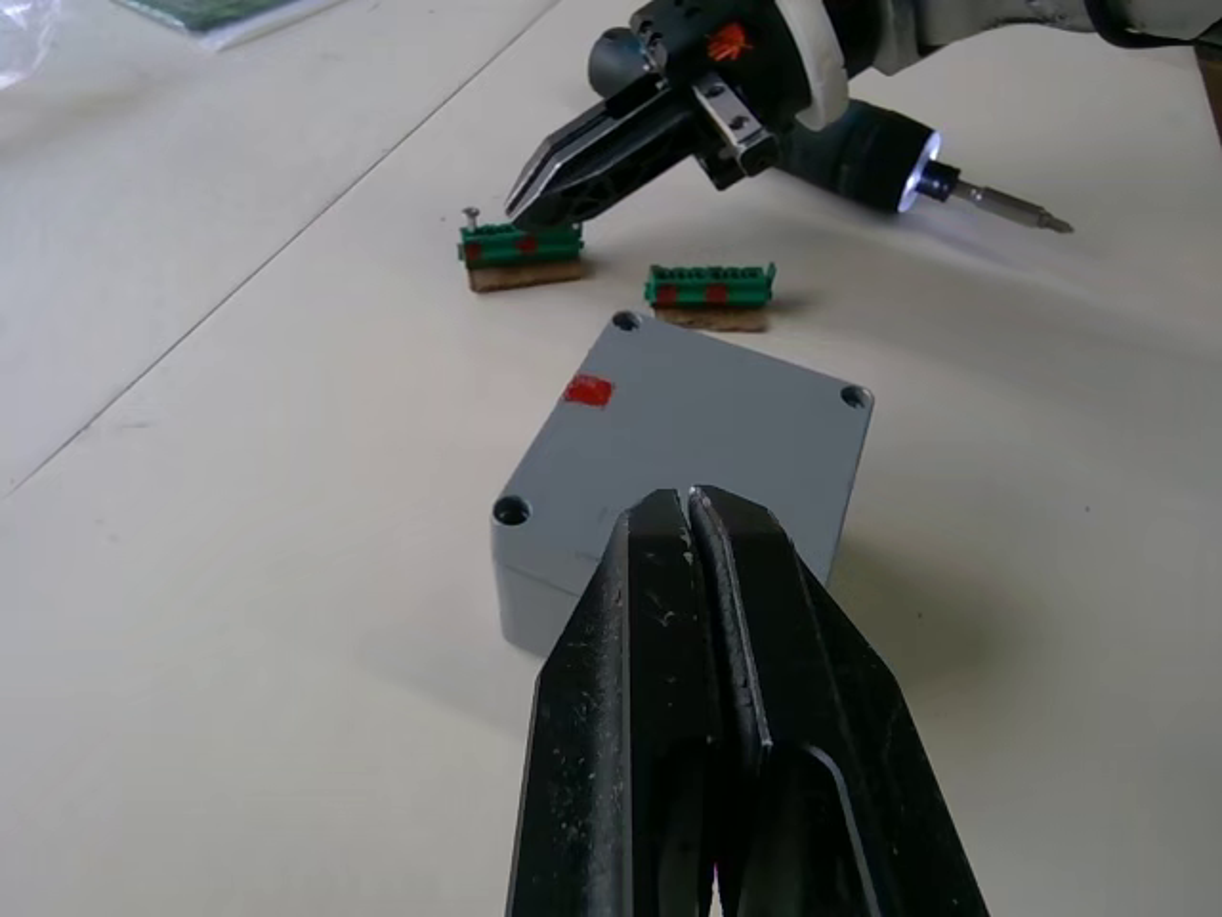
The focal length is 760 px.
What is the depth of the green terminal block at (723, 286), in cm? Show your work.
Physical size ≈ 4.8 cm
Opposite edges: (646, 286), (772, 286)
Apparent size = 772 − 646 = 126 px
Depth = focal length × physical size / apparent size = 760 × 4.8 / 126 = 29.0 cm
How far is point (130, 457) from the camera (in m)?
0.228
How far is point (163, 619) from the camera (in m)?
0.198
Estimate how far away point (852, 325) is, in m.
0.295
